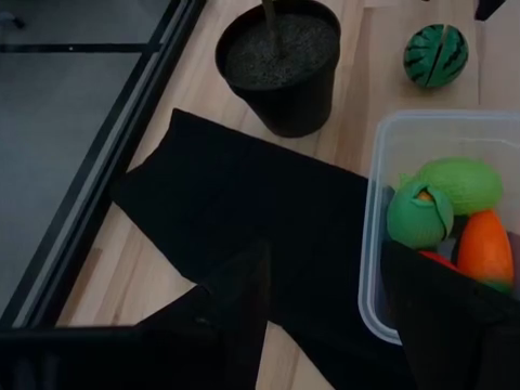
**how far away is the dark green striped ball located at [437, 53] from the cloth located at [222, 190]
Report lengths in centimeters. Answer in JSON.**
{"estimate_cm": 26.3}

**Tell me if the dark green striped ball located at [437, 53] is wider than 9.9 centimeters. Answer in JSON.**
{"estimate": false}

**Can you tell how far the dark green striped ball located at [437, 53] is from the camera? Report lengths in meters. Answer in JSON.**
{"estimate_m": 0.351}

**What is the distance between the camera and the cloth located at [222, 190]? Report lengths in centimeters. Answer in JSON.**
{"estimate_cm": 38.3}

